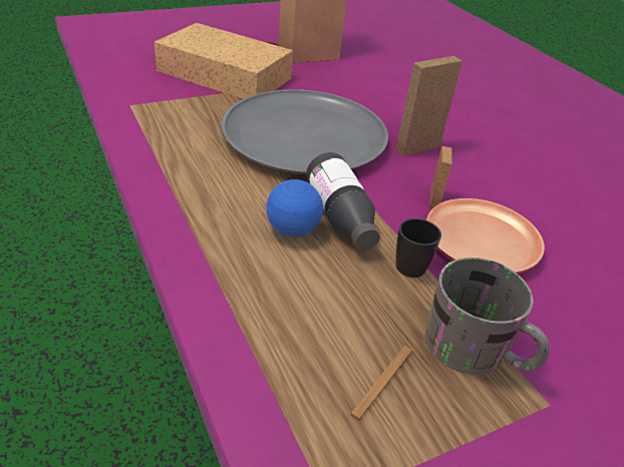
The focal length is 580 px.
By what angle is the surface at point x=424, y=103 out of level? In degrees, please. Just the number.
90
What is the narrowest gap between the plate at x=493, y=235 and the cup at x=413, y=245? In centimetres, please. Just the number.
1.8
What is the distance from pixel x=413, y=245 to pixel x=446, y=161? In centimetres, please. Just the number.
15.4
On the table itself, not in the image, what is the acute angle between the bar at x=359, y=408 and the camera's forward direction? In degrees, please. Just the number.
32
